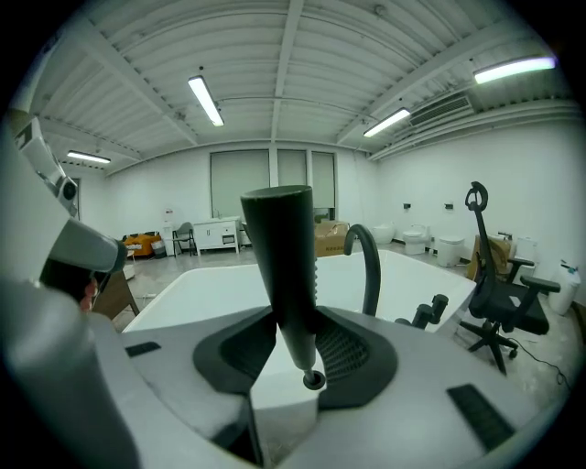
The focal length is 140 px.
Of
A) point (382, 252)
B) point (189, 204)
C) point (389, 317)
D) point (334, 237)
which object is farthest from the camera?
point (189, 204)

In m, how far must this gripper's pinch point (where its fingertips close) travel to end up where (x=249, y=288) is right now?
0.822

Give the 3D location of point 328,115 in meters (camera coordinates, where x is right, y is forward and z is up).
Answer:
(0.716, 2.415, 2.663)

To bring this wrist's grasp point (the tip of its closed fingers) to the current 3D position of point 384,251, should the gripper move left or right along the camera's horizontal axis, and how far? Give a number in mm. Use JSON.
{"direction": "right", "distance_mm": 719}

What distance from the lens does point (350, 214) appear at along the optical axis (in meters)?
4.052

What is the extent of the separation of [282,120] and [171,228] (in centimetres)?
370.8

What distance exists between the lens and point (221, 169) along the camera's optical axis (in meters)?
3.197

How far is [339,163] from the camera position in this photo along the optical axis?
374.5cm

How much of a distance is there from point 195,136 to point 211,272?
369.4cm

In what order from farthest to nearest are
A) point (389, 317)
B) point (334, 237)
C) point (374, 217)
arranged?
point (374, 217)
point (334, 237)
point (389, 317)

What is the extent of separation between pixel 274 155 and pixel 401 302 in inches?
155.06

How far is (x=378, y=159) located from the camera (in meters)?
3.817

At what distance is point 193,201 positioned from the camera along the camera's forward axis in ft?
10.218

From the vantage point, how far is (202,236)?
2.852m

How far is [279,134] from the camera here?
307.9cm

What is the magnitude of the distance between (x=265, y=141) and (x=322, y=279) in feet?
12.534

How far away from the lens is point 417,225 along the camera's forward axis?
2.569 metres

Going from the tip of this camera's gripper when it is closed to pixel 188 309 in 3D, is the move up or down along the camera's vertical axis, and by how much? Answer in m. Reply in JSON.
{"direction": "down", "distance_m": 0.342}

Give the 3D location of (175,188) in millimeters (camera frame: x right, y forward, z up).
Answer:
(-3238, 2928, 1330)

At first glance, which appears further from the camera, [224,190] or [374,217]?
[374,217]

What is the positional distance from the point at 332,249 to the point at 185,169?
13.765ft

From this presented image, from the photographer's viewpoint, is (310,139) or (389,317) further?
(310,139)

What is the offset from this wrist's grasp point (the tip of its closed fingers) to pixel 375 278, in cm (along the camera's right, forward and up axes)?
(12.9, 8.3, -0.9)

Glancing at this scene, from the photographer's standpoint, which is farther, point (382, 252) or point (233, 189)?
point (233, 189)

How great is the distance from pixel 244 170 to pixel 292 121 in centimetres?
172.6

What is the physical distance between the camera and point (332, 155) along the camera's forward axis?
3802 mm

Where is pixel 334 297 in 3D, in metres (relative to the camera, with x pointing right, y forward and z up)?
(0.284, 0.941, -0.434)
